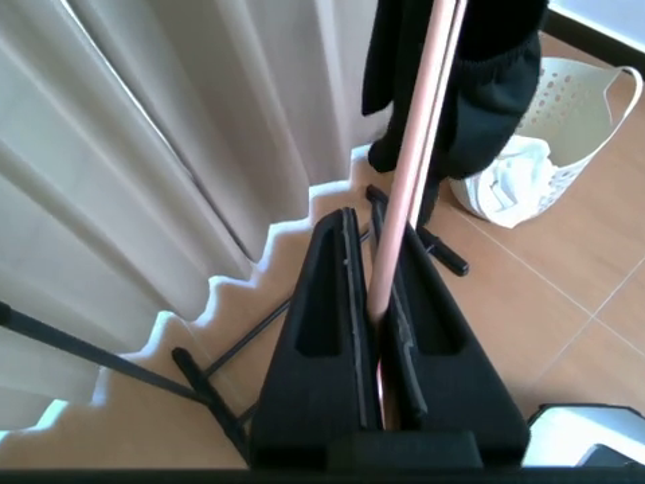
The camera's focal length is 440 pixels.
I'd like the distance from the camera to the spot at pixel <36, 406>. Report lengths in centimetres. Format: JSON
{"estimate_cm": 116.5}
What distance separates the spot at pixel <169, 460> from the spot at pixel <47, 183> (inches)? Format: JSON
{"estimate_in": 30.5}
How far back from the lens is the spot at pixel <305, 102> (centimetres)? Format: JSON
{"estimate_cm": 113.0}
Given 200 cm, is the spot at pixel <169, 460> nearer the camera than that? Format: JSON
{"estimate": true}
